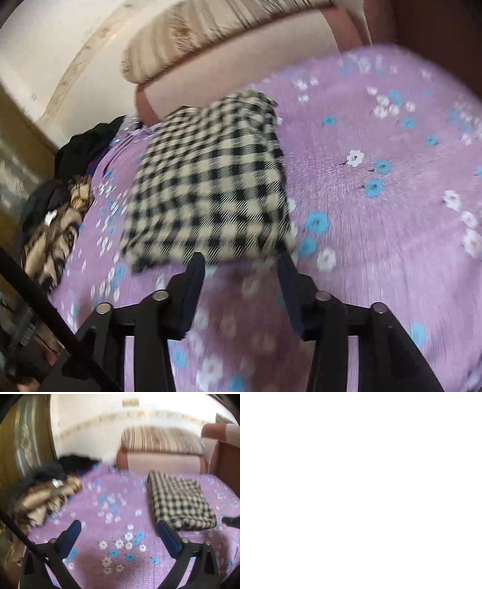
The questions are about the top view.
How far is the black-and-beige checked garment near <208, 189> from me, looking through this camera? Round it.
It's roughly 22 centimetres from the lens.
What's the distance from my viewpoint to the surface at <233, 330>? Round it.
15 centimetres.
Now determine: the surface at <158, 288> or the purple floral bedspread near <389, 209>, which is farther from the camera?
Looks like the surface at <158, 288>.
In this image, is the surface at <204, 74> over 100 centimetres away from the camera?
no
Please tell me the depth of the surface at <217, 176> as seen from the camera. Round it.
Somewhere near 22 centimetres.
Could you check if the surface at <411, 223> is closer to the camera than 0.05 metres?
no
